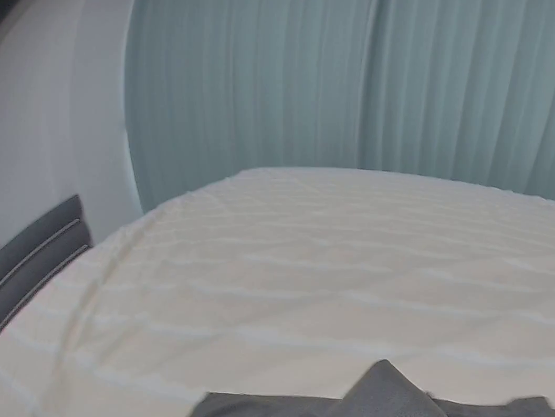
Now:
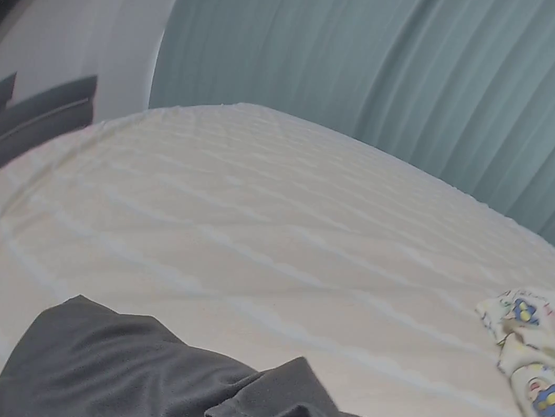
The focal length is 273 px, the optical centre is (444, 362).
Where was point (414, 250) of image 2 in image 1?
[512, 258]
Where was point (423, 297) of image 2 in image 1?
[551, 298]
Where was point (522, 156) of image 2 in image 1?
[521, 134]
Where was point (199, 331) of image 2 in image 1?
[432, 386]
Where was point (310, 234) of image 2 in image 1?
[435, 272]
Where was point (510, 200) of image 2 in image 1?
[523, 178]
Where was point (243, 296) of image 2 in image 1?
[439, 343]
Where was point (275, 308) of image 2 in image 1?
[472, 345]
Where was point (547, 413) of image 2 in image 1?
out of view
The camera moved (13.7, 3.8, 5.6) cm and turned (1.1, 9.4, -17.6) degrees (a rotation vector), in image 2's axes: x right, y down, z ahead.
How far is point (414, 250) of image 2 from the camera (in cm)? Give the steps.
Same point in image 1: (512, 258)
Lens distortion: too large to triangulate
Depth by eye ≈ 40.9 cm
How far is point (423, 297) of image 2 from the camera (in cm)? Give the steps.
Same point in image 1: (551, 298)
Lens distortion: too large to triangulate
Depth by eye ≈ 33.7 cm
